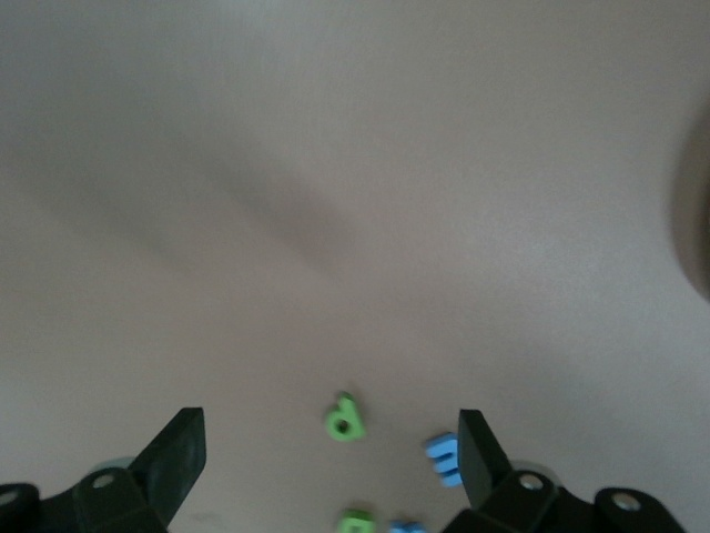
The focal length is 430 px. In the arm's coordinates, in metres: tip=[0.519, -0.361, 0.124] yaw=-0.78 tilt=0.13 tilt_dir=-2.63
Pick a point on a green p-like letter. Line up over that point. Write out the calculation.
Green p-like letter: pixel (344, 422)
Going straight down, the gripper lands at: (350, 320)
Offset right in the picture ≈ -0.007 m
Offset up in the picture ≈ -0.080 m
Picture right, in the arm's axes = (cos(yaw), sin(yaw)) = (cos(-0.78), sin(-0.78)) = (0.711, -0.703)
Picture up, in the arm's axes = (-sin(yaw), cos(yaw)) = (0.703, 0.711)
Move = offset right · picture right + offset up · picture up = -0.007 · (0.711, -0.703) + (-0.080) · (0.703, 0.711) = (-0.061, -0.052) m
Target = tip + move = (0.519, -0.361) + (-0.061, -0.052) = (0.458, -0.413) m
Length of the move = √((-0.061)² + (-0.052)²) = 0.080 m
Lined up before the move (within 0.02 m)? 0.080 ≥ 0.02, so no
